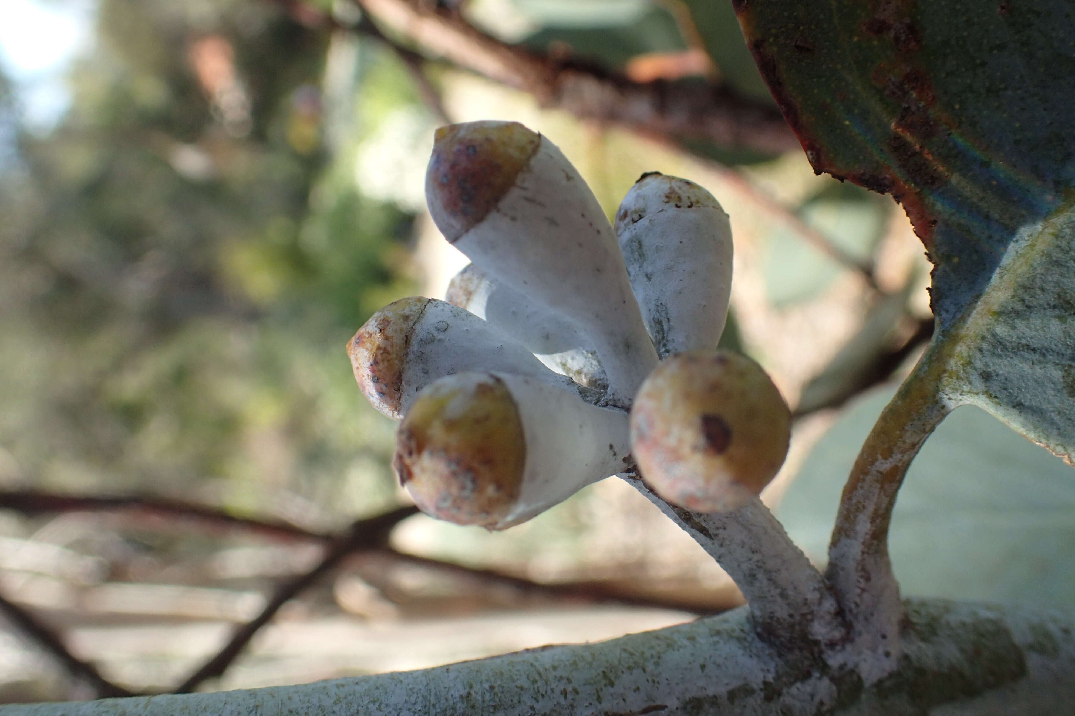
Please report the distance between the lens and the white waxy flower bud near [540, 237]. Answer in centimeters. That's 4.8 centimeters.
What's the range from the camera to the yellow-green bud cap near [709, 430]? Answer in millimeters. I'd say 41 millimeters.
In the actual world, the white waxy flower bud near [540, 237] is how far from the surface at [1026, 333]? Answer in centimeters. Somewhere around 2.5 centimeters.
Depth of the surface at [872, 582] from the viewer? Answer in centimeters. Its depth is about 5.5 centimeters.
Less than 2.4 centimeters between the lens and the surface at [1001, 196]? no
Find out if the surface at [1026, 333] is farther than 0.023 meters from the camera yes
